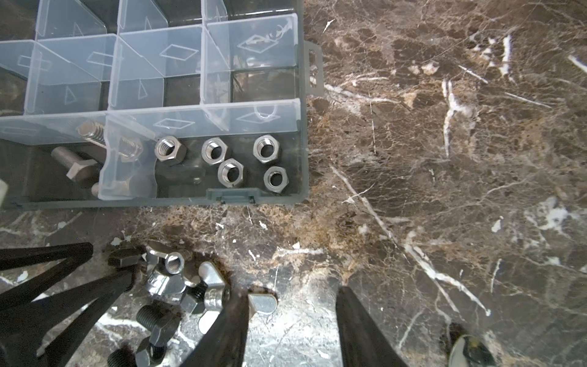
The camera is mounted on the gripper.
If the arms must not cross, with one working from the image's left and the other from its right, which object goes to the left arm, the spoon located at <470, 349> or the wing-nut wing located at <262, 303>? the wing-nut wing
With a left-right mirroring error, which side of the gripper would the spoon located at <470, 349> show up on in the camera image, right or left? left
